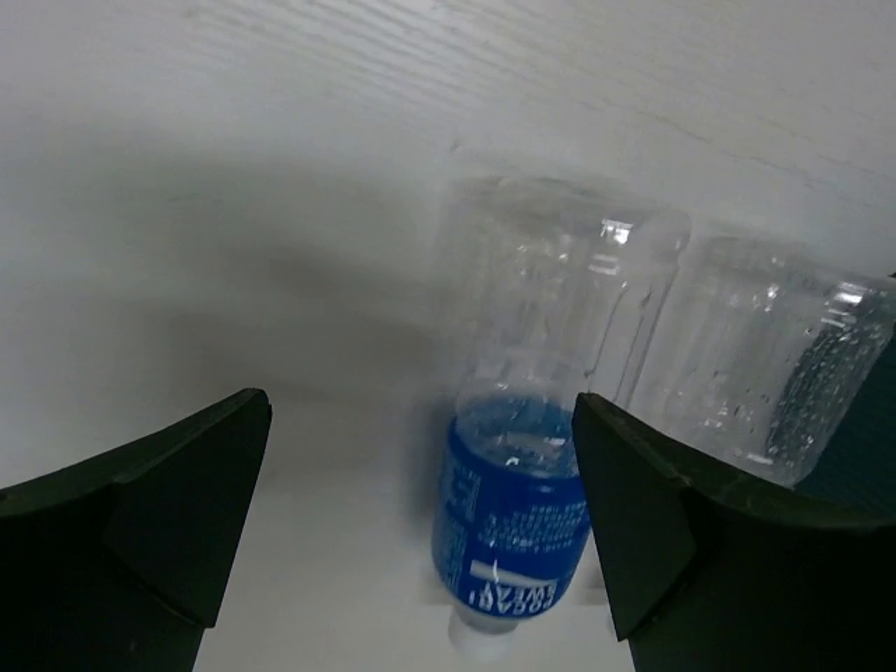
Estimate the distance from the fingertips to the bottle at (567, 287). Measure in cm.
10.4 centimetres.
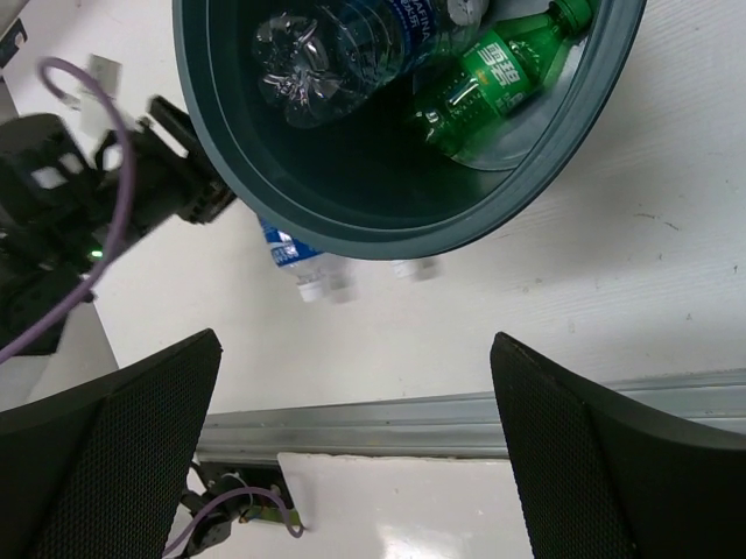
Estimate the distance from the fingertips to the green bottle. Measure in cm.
29.4 centimetres.
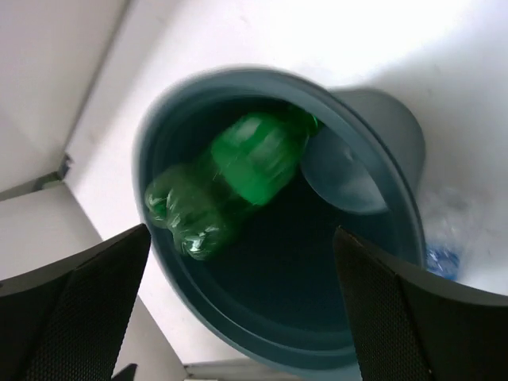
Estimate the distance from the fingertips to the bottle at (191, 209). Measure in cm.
10.7 centimetres.
